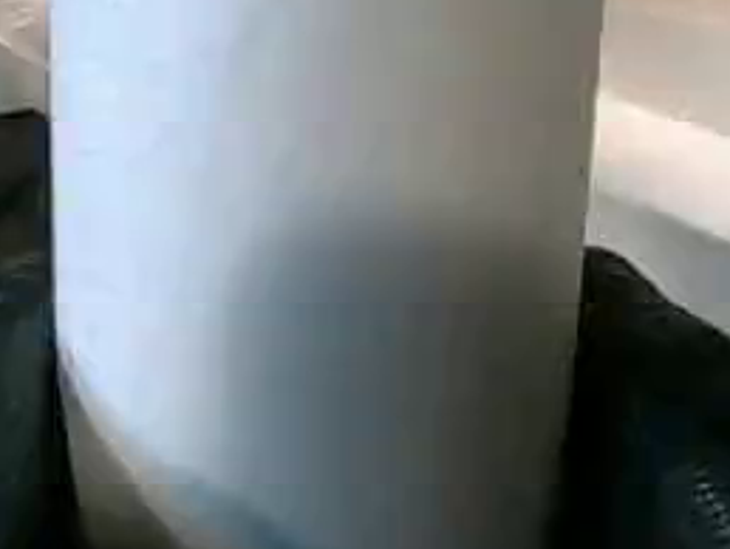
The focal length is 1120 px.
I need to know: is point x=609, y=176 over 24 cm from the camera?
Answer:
Yes
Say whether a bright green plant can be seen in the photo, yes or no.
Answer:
No, there isn't one.
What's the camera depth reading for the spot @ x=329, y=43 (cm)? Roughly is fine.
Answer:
Roughly 7 cm
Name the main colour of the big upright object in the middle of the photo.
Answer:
It is white, looking greyish where it is shaded.
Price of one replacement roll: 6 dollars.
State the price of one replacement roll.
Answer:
One replacement roll costs 6 dollars.
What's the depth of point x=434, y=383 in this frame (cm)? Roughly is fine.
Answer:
Roughly 7 cm
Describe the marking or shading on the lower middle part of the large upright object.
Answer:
There is a soft, blurry dark patch that looks like a shadow.
